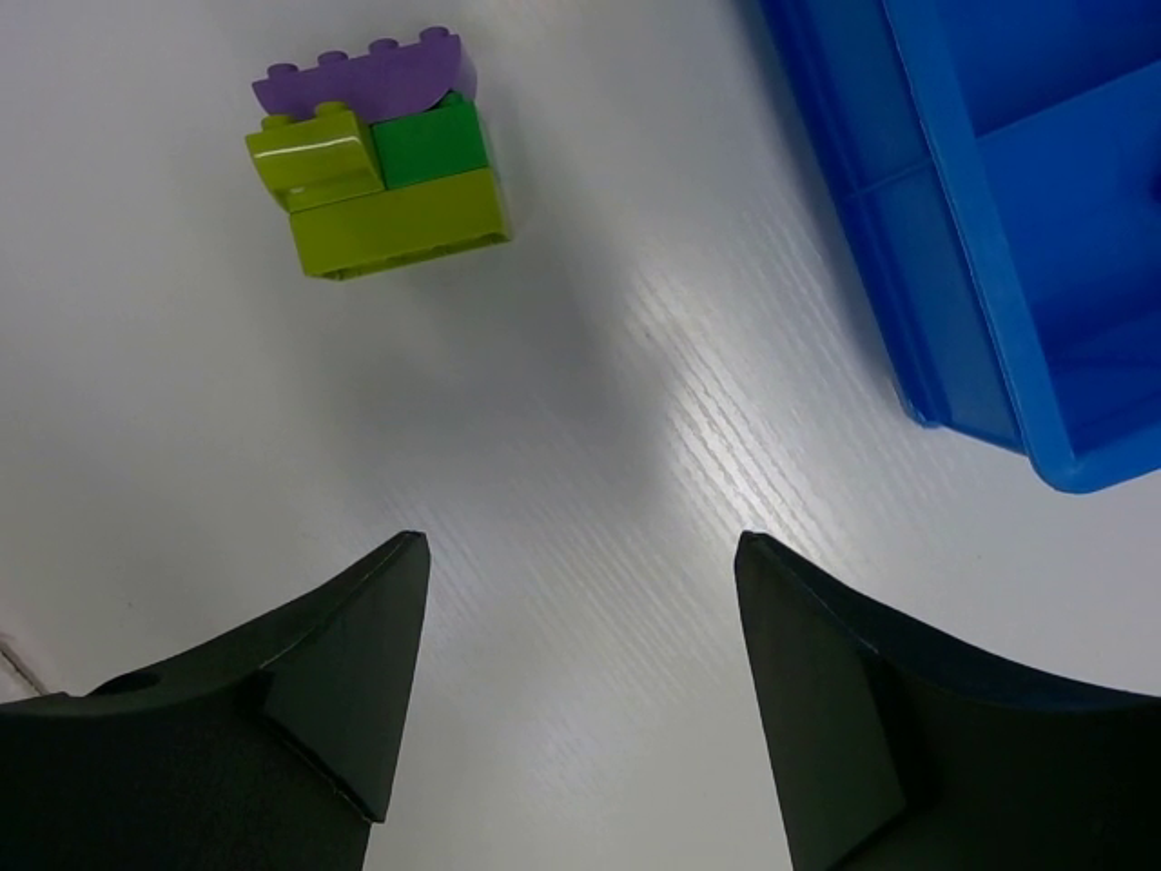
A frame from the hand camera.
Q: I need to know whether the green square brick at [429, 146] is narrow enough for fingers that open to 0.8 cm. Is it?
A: nope
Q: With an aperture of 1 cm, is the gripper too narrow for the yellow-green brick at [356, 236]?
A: yep
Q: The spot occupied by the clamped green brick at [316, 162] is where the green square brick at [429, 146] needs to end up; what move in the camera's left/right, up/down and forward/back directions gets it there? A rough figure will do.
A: left: 3 cm, down: 1 cm and back: 1 cm
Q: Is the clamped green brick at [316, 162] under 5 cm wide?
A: yep
